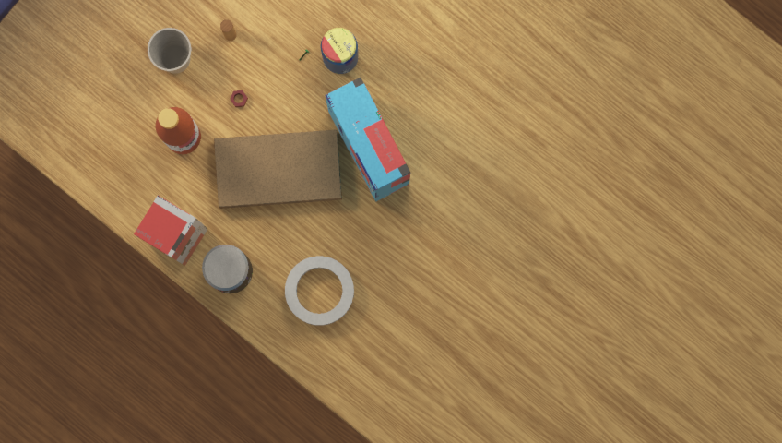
Find the depth of the bottle at (178, 130).
1. 4.87 m 2. 3.14 m
2
Not the pixel distance, the real one: how far is the spot at pixel (282, 197) from the box at (368, 139)?
1. 0.10 m 2. 0.23 m
2
From where this photo was taken, how far away is the spot at pixel (311, 60)?
1. 3.33 m 2. 6.09 m
1
Give an estimate of the distance between the cylinder at (228, 29) and the spot at pixel (204, 246).
1. 0.03 m 2. 0.36 m 3. 0.16 m 4. 0.07 m
2
